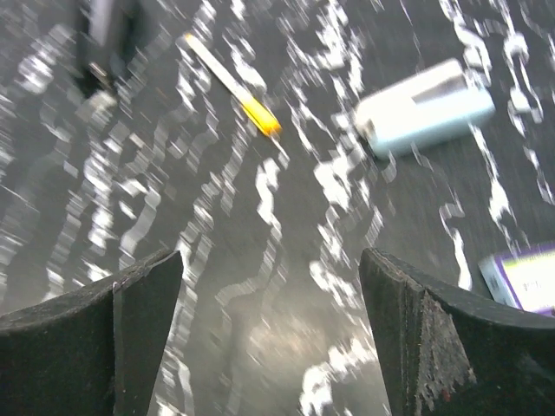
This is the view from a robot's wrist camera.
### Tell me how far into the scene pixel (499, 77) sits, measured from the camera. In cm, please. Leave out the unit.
31.3

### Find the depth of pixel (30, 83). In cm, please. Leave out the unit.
33.1

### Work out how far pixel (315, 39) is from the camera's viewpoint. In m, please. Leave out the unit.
0.345

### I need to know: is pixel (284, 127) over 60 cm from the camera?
no

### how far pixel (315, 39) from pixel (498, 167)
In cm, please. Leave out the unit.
21.0

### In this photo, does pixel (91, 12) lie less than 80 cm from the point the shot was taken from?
yes

